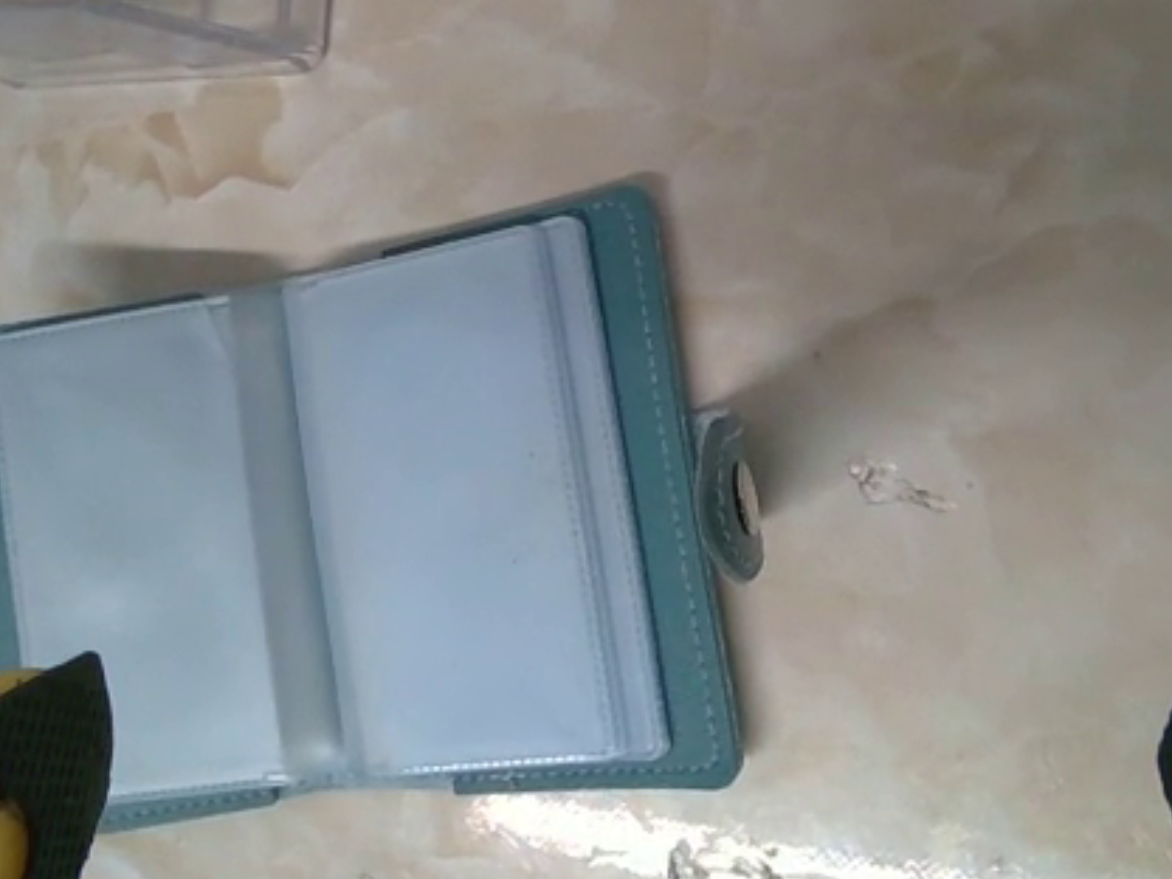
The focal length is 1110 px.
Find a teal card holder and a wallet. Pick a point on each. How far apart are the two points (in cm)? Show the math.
Teal card holder: pixel (663, 728), depth ~ 18.6 cm
Wallet: pixel (393, 519), depth ~ 21.1 cm
Gap across the image ~ 5.9 cm
Depth gap = 21.1 - 18.6 = 2.5 cm
Total distance = sqrt(gap across the image**2 + depth gap**2) = sqrt(5.9**2 + 2.5**2) = 6.4 cm
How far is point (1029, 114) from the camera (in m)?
0.174
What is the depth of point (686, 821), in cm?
19.3
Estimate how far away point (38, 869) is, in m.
0.085
